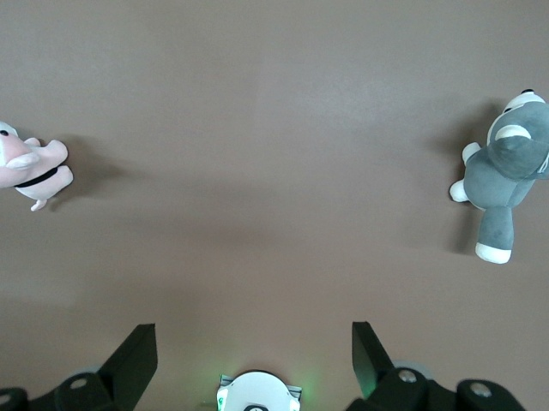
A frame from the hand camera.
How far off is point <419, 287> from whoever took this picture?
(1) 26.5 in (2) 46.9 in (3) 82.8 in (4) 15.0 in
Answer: (1)
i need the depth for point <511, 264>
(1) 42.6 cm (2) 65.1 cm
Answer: (2)
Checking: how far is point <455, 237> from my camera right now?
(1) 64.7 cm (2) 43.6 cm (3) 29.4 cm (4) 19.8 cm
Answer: (1)
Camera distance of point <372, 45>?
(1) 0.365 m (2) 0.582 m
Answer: (2)
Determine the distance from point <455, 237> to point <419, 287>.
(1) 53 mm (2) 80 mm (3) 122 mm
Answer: (3)
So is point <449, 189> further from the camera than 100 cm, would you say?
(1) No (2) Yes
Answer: (1)
